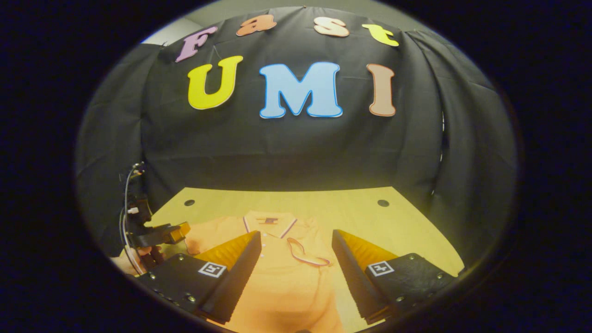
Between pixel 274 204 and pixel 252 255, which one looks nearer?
pixel 252 255

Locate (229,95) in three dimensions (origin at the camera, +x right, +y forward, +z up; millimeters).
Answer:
(-291, 514, 365)

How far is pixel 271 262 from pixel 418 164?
0.787 m

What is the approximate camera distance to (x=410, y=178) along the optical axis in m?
0.590

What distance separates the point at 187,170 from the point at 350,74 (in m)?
0.973

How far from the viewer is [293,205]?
550 mm

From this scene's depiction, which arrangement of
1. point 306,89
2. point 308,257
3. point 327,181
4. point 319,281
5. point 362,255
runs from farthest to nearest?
point 327,181 > point 306,89 > point 308,257 > point 319,281 > point 362,255

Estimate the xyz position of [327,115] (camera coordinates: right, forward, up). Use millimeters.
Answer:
(127, 562, 258)

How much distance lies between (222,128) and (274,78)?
339mm

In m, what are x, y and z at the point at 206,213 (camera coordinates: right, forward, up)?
(-0.342, 0.464, -0.187)

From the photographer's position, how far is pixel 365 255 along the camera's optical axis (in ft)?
0.286

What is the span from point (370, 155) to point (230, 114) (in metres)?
0.661

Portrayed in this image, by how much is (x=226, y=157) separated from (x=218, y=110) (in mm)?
253

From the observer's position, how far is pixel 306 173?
2.129ft

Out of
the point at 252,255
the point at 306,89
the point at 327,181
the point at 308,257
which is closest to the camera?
the point at 252,255

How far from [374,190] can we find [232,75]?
88.6cm

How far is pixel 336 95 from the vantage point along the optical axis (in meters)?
0.526

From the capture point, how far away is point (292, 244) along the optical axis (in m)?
0.348

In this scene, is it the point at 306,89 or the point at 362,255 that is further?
the point at 306,89

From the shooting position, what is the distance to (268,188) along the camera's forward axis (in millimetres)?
678

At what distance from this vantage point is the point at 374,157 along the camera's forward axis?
0.614m

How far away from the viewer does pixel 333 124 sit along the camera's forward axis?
1.882ft

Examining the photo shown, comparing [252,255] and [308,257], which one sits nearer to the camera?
[252,255]
